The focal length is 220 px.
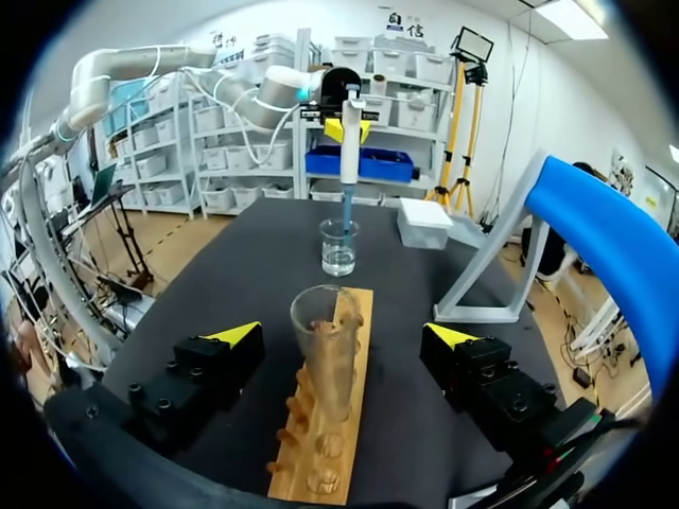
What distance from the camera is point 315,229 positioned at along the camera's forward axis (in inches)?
20.64

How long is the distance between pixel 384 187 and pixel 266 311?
6.573 feet

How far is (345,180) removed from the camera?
0.31m

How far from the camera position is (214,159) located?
1852 mm

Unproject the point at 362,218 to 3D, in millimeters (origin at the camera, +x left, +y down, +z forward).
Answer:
(-48, -75, 581)

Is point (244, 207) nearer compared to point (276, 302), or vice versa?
point (276, 302)

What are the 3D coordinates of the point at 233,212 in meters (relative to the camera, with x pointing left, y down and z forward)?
(1.136, -0.362, 2.103)

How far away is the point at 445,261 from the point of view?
1.426 ft

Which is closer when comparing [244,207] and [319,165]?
[319,165]

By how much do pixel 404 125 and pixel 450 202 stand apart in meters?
1.00

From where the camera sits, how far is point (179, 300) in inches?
11.95

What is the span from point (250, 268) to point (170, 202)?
111.02 inches

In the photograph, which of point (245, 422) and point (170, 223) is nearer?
point (245, 422)

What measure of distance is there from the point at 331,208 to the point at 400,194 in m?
1.69

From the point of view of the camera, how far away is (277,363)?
9.57 inches

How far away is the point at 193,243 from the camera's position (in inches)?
69.77

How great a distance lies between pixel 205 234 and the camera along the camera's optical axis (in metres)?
1.90
